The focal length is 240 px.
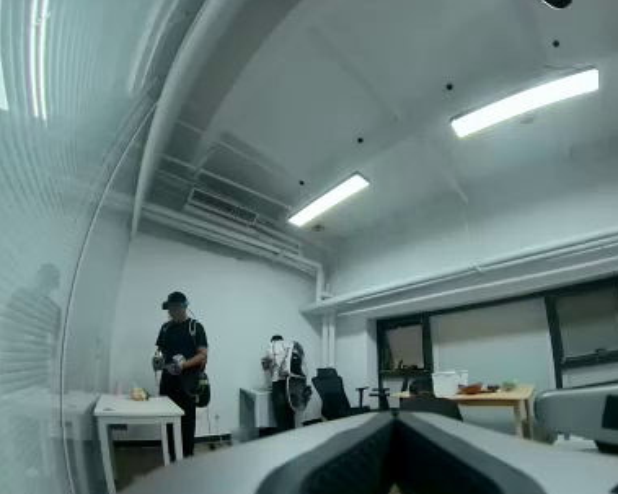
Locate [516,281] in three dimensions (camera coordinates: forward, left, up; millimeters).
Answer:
(1960, -2140, -288)

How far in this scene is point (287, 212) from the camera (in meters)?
3.815

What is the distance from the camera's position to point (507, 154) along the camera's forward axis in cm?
217.9

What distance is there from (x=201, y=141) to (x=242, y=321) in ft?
7.512

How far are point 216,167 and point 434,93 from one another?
257.2cm

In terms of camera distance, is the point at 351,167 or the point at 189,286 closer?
the point at 351,167

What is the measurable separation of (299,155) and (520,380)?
3.661 metres

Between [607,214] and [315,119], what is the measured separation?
3.184m

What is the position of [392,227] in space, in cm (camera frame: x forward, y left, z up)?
(357.4, -122.0, 32.1)

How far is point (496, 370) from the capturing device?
202.4cm

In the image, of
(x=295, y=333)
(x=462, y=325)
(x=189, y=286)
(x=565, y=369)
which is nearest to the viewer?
(x=565, y=369)

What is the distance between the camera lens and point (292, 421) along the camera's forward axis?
8.562 ft

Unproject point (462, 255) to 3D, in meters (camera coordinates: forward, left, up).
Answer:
(2.561, -1.803, -0.044)

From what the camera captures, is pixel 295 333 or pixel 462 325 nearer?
pixel 462 325

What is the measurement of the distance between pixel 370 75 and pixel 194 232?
2588 mm

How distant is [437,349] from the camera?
2.722m

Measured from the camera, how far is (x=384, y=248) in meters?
3.562

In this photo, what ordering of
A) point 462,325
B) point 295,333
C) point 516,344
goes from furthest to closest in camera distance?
point 295,333, point 462,325, point 516,344

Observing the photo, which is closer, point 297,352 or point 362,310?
point 297,352

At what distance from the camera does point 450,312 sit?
9.072ft

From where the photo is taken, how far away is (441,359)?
263.1 centimetres

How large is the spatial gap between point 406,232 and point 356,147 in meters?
1.388

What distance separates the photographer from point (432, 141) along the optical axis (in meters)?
2.331
